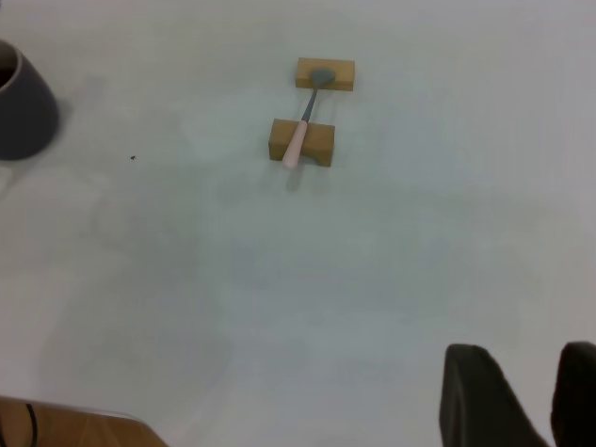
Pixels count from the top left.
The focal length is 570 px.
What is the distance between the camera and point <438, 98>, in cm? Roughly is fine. 60 cm
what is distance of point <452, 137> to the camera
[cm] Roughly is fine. 58 cm
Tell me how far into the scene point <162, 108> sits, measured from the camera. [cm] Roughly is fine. 59 cm
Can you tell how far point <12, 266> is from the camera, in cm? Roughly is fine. 51 cm
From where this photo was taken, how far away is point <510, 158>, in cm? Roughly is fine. 56 cm
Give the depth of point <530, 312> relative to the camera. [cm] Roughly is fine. 49 cm
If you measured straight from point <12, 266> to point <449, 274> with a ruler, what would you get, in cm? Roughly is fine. 38 cm
